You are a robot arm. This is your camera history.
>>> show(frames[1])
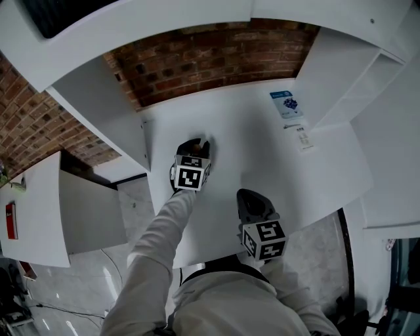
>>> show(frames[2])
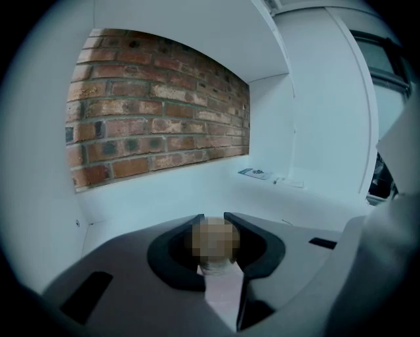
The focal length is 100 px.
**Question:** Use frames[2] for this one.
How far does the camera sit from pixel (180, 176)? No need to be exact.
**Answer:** It's 31 cm away.

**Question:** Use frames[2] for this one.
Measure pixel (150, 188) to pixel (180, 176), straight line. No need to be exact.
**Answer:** Looks like 10 cm.

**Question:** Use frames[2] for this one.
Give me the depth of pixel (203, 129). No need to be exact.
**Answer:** Estimated at 40 cm.

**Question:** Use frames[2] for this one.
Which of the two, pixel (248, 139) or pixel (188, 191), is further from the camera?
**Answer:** Farther: pixel (248, 139)

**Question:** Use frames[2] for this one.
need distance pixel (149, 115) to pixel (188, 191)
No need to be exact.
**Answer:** Roughly 27 cm in a straight line.

